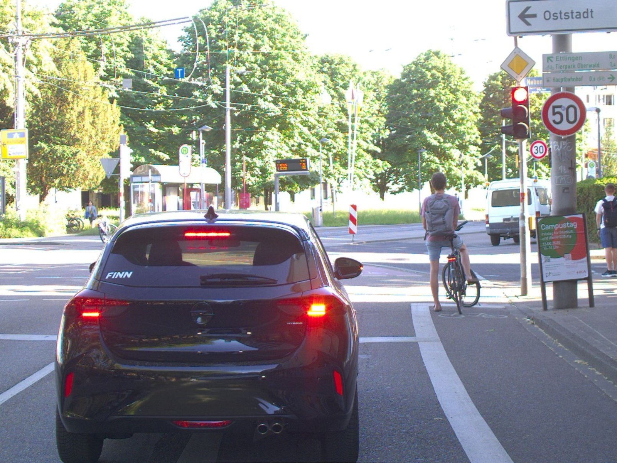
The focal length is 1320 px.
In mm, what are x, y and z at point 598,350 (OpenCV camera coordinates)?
(2741, 1113, 12533)

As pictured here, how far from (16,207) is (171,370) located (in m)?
50.5

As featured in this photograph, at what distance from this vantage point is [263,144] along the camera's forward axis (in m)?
76.1

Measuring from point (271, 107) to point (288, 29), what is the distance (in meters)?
4.52

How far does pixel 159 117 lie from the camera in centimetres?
7770

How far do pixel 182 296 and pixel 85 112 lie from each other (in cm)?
5637

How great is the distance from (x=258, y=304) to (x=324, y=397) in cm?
60

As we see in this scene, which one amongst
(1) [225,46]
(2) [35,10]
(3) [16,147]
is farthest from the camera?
(1) [225,46]

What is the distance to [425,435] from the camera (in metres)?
8.67

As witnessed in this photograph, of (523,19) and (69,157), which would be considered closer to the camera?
(523,19)

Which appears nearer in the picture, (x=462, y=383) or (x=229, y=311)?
(x=229, y=311)

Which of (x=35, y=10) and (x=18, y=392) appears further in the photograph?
(x=35, y=10)

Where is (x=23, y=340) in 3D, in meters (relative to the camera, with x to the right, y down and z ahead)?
(-3.03, 1.15, 14.03)

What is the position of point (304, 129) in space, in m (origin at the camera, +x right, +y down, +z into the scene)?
(-0.22, -5.95, 77.21)

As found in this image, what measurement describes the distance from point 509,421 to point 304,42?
6761 cm

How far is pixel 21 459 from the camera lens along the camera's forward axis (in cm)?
772

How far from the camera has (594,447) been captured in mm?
8240

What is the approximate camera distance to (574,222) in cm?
3882

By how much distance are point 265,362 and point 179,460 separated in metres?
0.92

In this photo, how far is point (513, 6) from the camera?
686 inches

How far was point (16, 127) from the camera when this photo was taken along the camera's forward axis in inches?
2528

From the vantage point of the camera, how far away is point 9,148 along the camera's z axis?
198 feet

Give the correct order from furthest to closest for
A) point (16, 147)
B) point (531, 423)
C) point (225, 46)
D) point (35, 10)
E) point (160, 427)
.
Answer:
point (225, 46)
point (35, 10)
point (16, 147)
point (531, 423)
point (160, 427)
